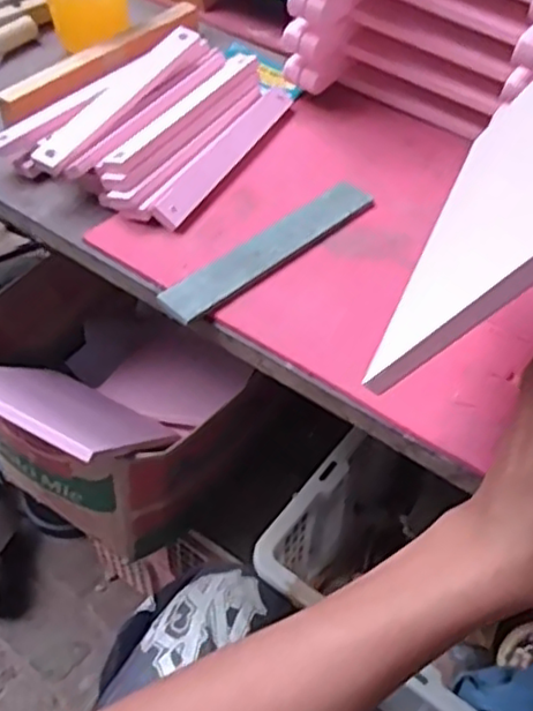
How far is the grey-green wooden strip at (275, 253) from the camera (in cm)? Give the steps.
Endpoints: (167, 314), (365, 193)
Physical size ≈ 15.4 cm
Size in the image = √((365 − 167)² + (314 − 193)²) = 232 px
Focal length ≈ 710 px
Distance from the camera = focal length × physical size ÷ size in the image = 710 × 15.4 ÷ 232 = 47.1 cm
